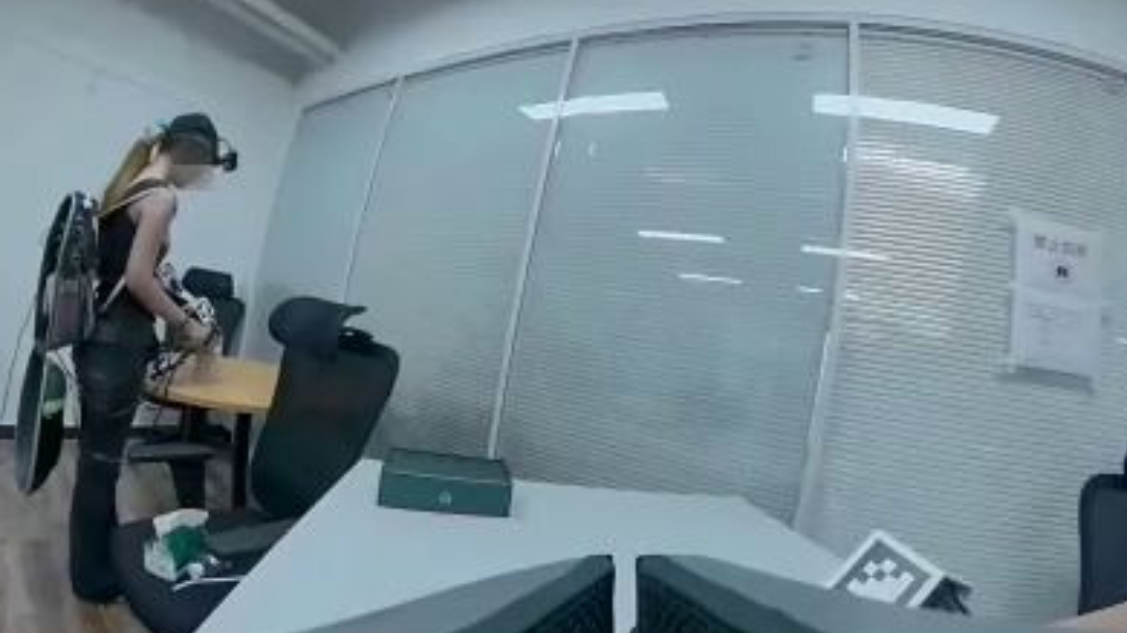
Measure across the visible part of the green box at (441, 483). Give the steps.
Physical size ≈ 23.6 cm
Opposite edges: (378, 476), (511, 491)
Apparent size = √((511 − 378)² + (491 − 476)²) = 134 px
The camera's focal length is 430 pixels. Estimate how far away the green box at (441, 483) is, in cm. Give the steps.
Distance from the camera = focal length × physical size / apparent size = 430 × 23.6 / 134 = 75.7 cm
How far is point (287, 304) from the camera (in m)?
1.006
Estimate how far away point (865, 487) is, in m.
1.123
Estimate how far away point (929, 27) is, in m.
1.094
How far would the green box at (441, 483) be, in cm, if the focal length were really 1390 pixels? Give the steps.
Distance from the camera = focal length × physical size / apparent size = 1390 × 23.6 / 134 = 244.8 cm
